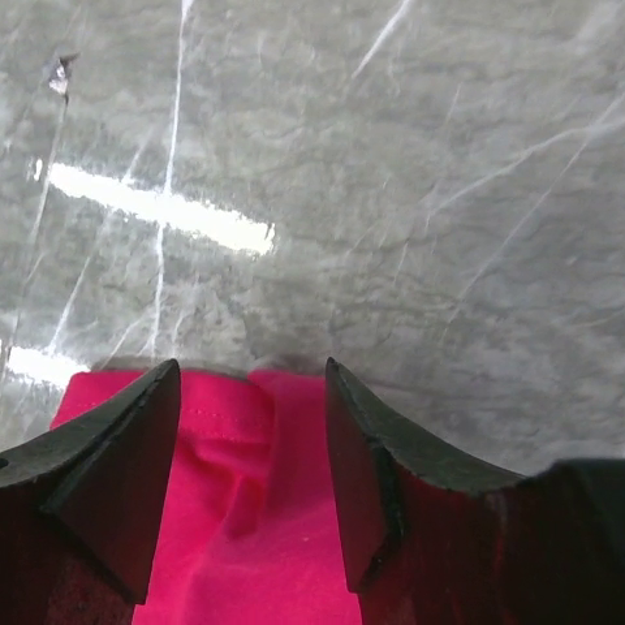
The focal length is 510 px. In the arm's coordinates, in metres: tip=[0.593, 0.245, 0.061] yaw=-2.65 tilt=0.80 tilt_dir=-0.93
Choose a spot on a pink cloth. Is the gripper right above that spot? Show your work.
Pink cloth: at (248, 547)
Where the gripper would land: (271, 351)
Offset right in the image ≈ -0.007 m
Offset up in the image ≈ -0.072 m
Image right, in the arm's axes = (cos(yaw), sin(yaw)) = (cos(-2.65), sin(-2.65)) = (-0.882, -0.472)
Image up, in the arm's axes = (-sin(yaw), cos(yaw)) = (0.472, -0.882)
Move = offset right × image right + offset up × image up = -0.007 × (-0.882, -0.472) + (-0.072) × (0.472, -0.882) = (-0.028, 0.067) m
Target = tip + move = (0.593, 0.245) + (-0.028, 0.067) = (0.565, 0.312) m
Length of the move = √((-0.028)² + 0.067²) = 0.073 m
Lined up (within 0.02 m)? 0.073 ≥ 0.02, so no
